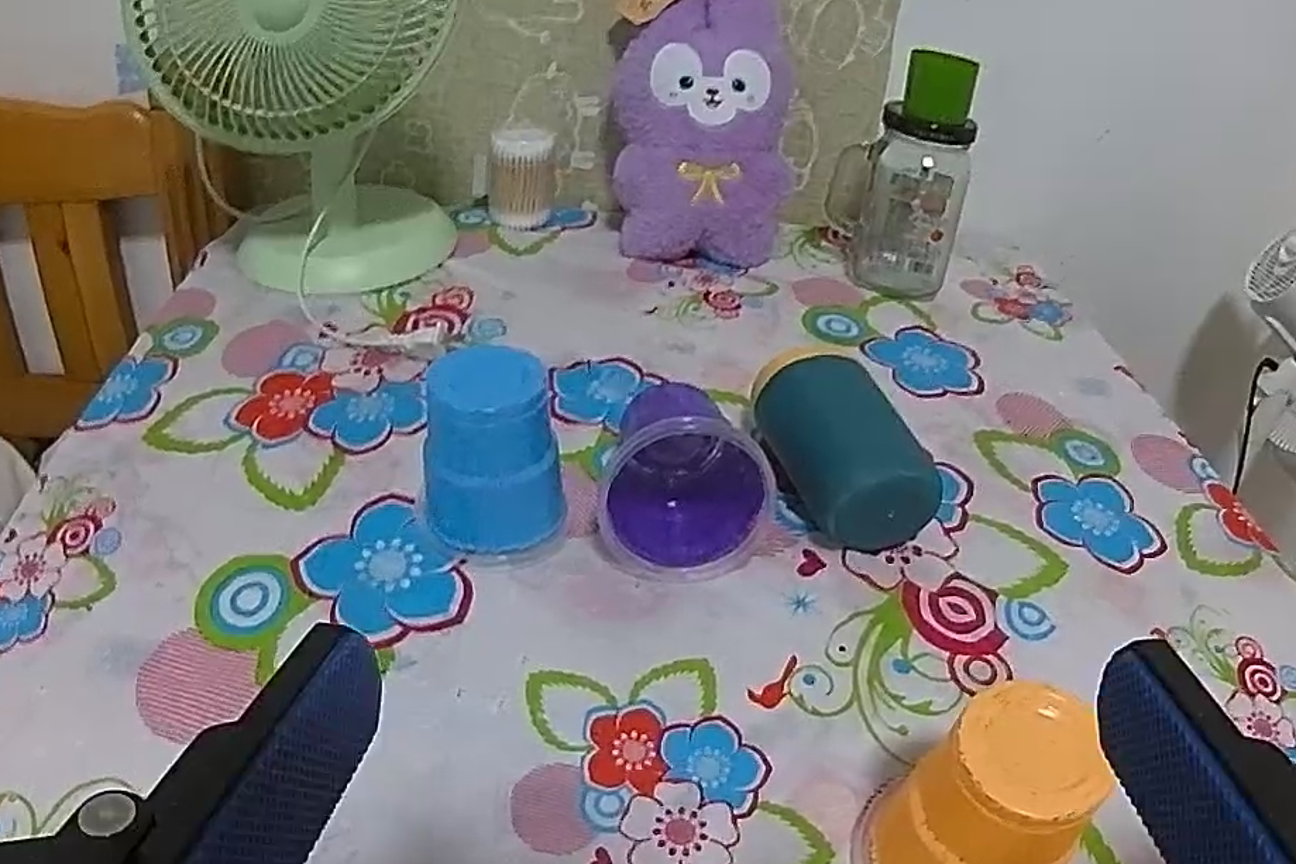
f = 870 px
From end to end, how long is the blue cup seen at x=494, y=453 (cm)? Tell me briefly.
Roughly 9.2 centimetres.
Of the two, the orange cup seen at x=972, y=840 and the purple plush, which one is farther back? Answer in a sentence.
The purple plush lies farther out.
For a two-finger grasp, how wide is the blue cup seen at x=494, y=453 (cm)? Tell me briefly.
Maybe 5.9 centimetres.
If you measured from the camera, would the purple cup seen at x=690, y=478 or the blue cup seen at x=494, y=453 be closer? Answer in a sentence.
The closer one is the blue cup.
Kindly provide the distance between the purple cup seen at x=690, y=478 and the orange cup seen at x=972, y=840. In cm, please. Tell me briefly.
Looks like 23.8 centimetres.
